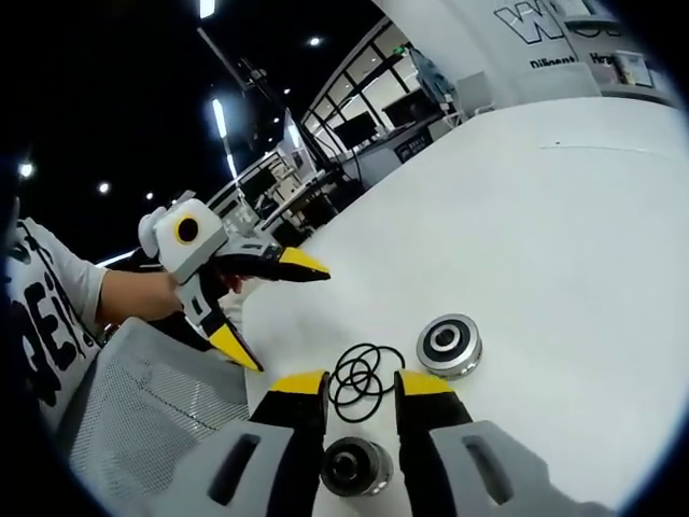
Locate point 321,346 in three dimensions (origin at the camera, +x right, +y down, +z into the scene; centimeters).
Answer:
(-3.5, 8.5, 22.6)

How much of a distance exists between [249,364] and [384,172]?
2244 millimetres

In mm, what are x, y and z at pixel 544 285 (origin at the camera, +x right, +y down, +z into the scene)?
(137, 15, 123)

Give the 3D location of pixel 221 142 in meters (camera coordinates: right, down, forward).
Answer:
(-2.348, -2.144, 3.093)

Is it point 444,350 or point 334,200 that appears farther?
point 334,200

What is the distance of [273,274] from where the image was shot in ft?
0.673

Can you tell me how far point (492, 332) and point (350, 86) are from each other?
170.12 inches

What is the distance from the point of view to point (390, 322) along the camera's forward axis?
0.647ft

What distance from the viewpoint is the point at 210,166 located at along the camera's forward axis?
135.20 inches

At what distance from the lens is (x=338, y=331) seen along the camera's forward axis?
23.0cm

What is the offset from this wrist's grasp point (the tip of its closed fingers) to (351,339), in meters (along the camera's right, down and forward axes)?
(-0.007, 0.010, 0.083)

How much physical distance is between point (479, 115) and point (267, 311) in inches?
42.95

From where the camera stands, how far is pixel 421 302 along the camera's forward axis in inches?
7.61

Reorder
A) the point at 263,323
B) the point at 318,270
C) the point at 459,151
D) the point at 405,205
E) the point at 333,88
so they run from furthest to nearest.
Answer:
the point at 333,88
the point at 459,151
the point at 405,205
the point at 263,323
the point at 318,270

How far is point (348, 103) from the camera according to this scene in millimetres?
3436

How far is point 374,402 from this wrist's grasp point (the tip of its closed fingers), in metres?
0.041

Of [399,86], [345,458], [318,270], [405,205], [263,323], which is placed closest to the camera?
[345,458]

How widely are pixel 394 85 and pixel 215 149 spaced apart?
125.18 inches

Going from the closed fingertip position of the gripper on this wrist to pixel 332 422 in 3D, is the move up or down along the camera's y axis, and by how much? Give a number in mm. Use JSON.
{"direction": "down", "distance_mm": 59}

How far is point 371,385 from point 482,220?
20.5cm

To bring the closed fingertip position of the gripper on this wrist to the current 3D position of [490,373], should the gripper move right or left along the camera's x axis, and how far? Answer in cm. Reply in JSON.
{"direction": "right", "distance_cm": 7.8}

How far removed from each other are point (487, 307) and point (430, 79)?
2.353m

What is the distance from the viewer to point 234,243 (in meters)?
0.217

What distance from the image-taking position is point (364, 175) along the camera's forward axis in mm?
2367

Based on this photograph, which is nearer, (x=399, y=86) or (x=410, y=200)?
(x=410, y=200)

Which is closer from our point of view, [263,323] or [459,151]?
[263,323]

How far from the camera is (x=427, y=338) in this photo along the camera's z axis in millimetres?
138
